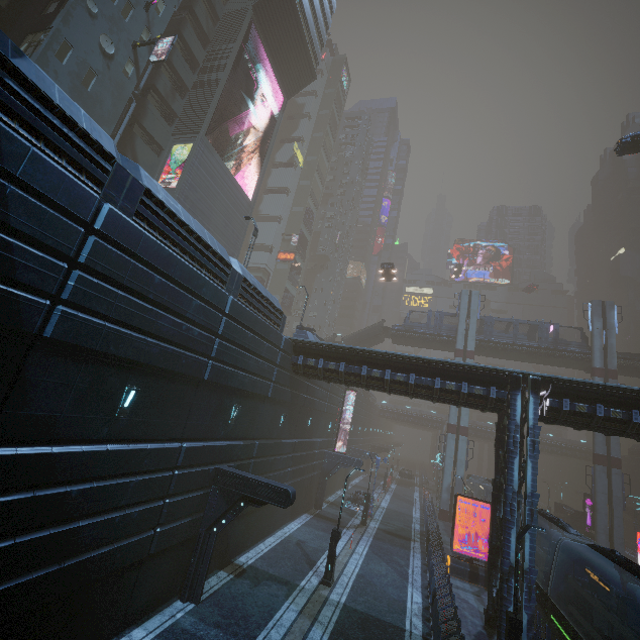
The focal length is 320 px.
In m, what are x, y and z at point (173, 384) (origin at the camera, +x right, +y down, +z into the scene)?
(-5.14, 2.24, 11.33)

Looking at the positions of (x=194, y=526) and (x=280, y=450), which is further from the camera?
(x=280, y=450)

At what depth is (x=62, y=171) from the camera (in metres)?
7.15

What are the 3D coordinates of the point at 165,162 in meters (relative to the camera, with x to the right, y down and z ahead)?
(-12.55, -12.80, 26.21)

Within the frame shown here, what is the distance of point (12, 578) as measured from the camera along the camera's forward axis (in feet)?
23.7

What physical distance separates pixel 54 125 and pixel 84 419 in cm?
712

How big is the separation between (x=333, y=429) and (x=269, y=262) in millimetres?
32667

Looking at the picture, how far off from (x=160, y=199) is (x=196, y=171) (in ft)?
60.2

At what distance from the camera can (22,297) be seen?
6734 millimetres

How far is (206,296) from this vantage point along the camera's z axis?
12123mm

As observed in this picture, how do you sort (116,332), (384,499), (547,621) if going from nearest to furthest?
(116,332)
(547,621)
(384,499)

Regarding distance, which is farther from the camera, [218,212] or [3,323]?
[218,212]

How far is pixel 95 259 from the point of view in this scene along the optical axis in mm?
8064

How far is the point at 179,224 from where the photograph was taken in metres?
11.3

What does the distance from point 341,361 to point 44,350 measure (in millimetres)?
14415

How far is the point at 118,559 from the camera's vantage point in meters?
9.76

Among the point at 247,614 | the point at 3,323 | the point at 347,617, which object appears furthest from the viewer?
the point at 347,617

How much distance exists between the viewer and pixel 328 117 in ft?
218

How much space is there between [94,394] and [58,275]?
3.30 meters

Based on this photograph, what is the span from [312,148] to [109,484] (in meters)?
68.2

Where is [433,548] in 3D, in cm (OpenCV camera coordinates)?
(841, 1692, 2388)

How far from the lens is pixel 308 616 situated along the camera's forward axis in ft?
44.2

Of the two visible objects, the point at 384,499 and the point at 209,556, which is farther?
the point at 384,499
